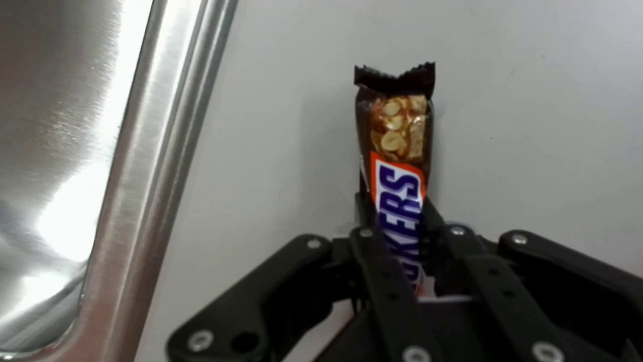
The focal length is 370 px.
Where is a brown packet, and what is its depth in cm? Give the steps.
Position in the image: (394, 104)
Edges: (363, 178), (428, 178)
Size in pixels = 428 - 363 = 65 px
Physical size ~ 2.5 cm
Depth = focal length * physical size / size in pixels = 370 * 2.5 / 65 = 14.2 cm
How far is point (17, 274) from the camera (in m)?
0.20
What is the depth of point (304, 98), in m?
0.17
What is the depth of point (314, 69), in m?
0.17
